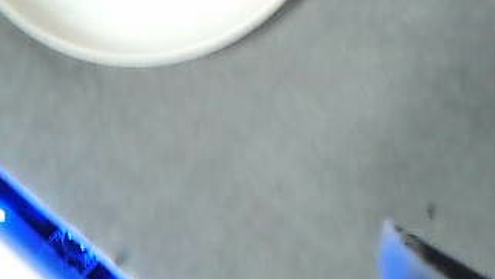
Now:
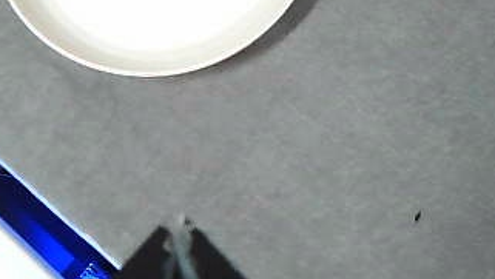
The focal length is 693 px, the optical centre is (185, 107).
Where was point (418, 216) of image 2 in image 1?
[432, 212]
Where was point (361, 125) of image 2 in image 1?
[373, 113]
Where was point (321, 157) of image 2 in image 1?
[328, 149]
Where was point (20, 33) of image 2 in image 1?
out of view
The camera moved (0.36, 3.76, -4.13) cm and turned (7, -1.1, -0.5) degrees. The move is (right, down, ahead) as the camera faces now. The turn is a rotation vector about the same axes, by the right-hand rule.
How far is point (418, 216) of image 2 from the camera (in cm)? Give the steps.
Same point in image 1: (432, 212)
Lens distortion: small
Corrected for the turn = (432, 212) rotated by (-7, 1.1, 0.5) degrees = (453, 304)
Shift in y = 304 - 216 = 88 px
Pixels from centre = 304 - 107 = 197 px
Depth = (focal length * move down - pixels from centre * move ahead) / shift = (693 * 3.76 - 197 * (-4.13)) / 88 = (2605.68 - (-813.61)) / 88 = 3419.29 / 88 = 38.9 cm
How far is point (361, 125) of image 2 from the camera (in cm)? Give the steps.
Same point in image 1: (373, 113)
Lens distortion: small
Corrected for the turn = (373, 113) rotated by (-7, 1.1, 0.5) degrees = (389, 200)
Shift in y = 200 - 125 = 75 px
Pixels from centre = 200 - 107 = 93 px
Depth = (focal length * move down - pixels from centre * move ahead) / shift = (693 * 3.76 - 93 * (-4.13)) / 75 = (2605.68 - (-384.09)) / 75 = 2989.77 / 75 = 39.9 cm
